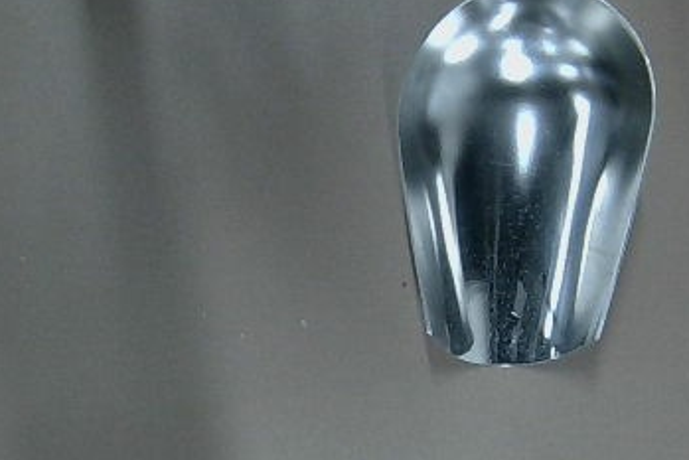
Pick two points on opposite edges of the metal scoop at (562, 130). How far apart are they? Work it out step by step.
True size: about 9.5 cm
Edge pixels: (399, 130), (652, 130)
Apparent size = 652 - 399 = 253 px
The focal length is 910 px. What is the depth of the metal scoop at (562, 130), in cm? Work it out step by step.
Distance from the camera = focal length * true size / apparent size = 910 * 9.5 / 253 = 34.2 cm
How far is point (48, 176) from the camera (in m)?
0.393
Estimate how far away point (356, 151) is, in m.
0.385
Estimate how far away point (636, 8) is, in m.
0.377
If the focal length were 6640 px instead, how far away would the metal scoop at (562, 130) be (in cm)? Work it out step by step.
Distance from the camera = focal length * true size / apparent size = 6640 * 9.5 / 253 = 249.3 cm
